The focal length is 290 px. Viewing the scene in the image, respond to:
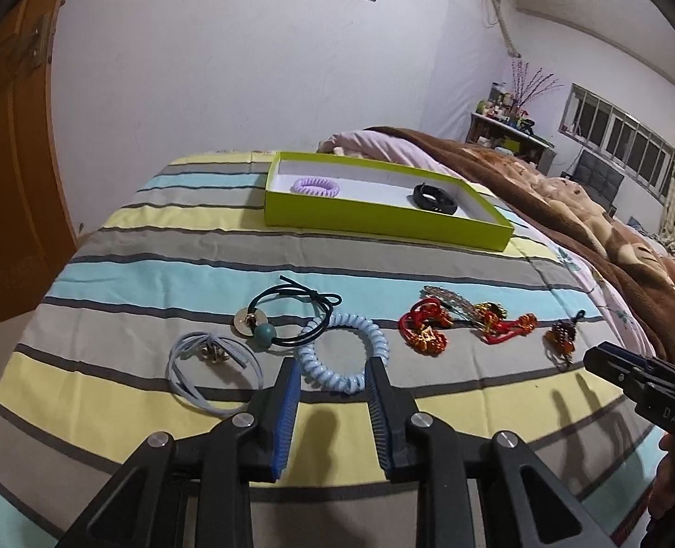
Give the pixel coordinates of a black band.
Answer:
(434, 199)

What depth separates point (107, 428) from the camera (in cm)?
9.4

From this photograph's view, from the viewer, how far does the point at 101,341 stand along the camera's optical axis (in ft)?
0.432

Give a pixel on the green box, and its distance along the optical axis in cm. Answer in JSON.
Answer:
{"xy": [376, 217], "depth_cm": 26.5}

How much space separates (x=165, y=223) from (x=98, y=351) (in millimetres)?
151

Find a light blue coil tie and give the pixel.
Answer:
(343, 357)

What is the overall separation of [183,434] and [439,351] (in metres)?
0.160

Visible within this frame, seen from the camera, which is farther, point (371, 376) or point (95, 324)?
point (95, 324)

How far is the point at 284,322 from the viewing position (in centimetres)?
17.5

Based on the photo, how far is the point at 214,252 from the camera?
21.9cm

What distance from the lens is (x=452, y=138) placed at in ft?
6.808

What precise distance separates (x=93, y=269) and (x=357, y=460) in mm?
242

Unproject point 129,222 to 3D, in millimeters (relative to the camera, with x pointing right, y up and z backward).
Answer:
(-214, 57, -235)

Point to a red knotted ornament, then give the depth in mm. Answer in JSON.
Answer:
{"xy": [425, 329], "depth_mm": 182}

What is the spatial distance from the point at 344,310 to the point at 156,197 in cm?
26.5

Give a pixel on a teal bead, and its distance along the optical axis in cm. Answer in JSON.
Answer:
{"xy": [264, 334], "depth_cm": 15.7}

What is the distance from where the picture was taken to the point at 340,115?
1.386m

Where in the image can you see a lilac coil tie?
[315,187]

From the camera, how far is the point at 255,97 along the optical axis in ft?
3.508

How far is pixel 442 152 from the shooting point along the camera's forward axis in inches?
27.21

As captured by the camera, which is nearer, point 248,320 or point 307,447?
point 307,447

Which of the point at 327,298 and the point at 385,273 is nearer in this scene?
the point at 327,298

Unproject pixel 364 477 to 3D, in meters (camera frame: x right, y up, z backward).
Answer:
(0.013, -0.094, -0.107)
